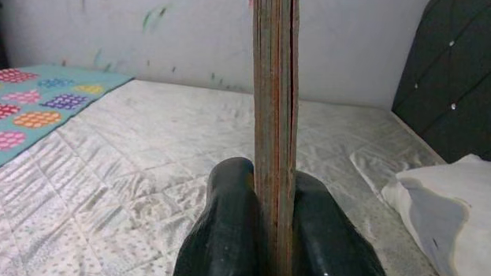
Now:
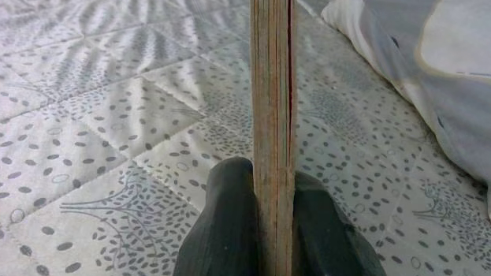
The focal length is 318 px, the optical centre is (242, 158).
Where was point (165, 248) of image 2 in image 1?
out of view
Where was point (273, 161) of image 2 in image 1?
moved
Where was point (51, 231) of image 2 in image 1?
out of view
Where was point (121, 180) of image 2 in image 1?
out of view
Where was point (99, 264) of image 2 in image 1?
out of view
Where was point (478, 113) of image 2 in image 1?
out of view
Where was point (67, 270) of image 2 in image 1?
out of view
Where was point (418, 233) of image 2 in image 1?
out of view
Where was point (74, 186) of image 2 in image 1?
out of view
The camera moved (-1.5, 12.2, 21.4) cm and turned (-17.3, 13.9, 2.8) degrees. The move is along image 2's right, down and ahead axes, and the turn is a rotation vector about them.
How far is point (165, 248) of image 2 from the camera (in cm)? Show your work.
Match in image 1: out of view, so can't triangulate
Estimated depth: about 21.9 cm
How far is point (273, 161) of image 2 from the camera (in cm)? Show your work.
Match in image 1: it moved, so can't triangulate
Estimated depth: about 7.0 cm
